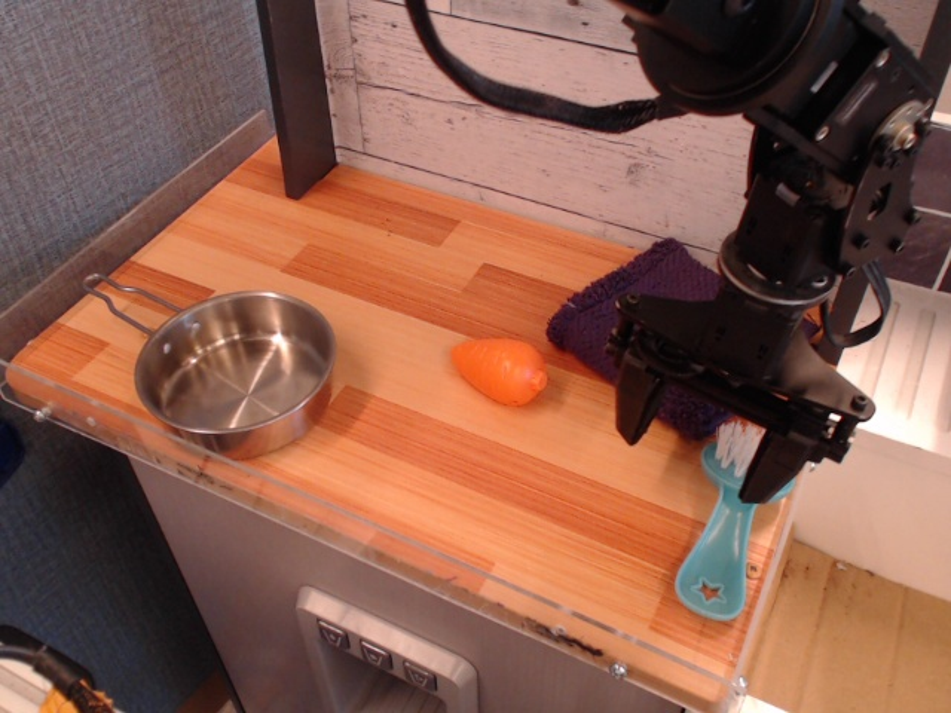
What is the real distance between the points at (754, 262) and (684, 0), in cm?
14.5
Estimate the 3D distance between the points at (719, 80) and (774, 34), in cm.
1.5
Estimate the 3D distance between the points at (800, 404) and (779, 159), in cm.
10.5
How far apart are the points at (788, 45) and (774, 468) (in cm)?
19.7
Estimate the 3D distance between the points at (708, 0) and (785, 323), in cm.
15.5
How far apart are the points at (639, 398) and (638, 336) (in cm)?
2.7
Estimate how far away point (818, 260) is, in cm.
29.8
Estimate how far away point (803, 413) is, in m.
0.342
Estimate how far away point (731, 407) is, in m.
0.360
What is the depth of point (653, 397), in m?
0.382
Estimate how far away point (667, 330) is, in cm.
35.1
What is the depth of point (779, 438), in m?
0.343
